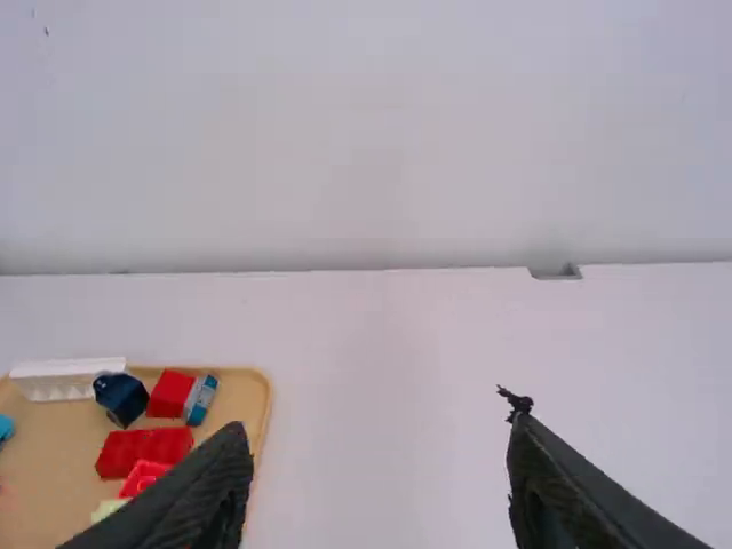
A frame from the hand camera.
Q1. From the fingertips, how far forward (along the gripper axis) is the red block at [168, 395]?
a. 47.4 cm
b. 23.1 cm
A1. b.

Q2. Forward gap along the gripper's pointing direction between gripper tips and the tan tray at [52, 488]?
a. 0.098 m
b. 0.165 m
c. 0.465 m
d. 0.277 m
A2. b.

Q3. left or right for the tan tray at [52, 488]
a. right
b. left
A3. b.

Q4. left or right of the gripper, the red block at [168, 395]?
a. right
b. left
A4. b.

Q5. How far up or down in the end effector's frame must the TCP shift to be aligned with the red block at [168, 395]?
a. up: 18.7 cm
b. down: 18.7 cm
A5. b.

